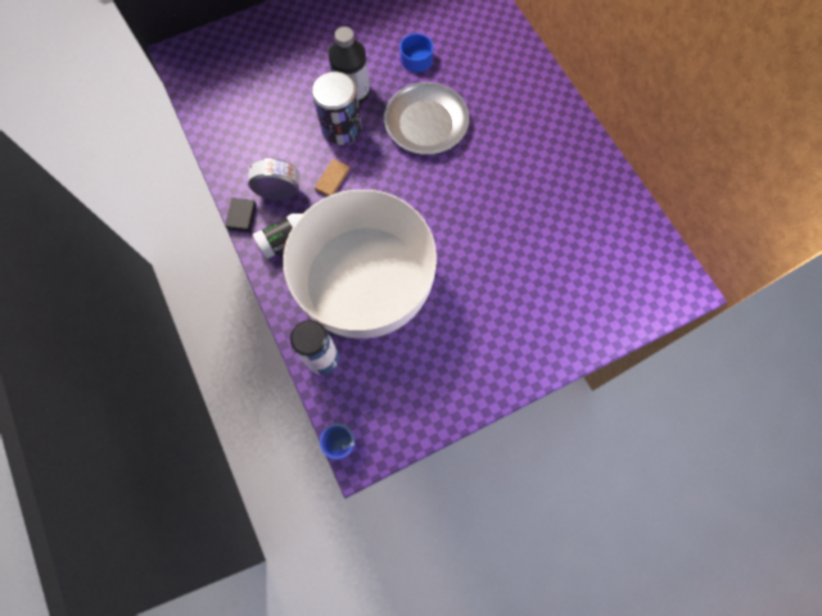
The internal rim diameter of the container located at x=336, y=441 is 4.4 centimeters.
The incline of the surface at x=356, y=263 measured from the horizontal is 0°.
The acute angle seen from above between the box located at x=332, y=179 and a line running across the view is 63°.
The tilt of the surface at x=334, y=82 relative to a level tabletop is 0°.
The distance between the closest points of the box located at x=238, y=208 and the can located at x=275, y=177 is 1.0 centimeters.
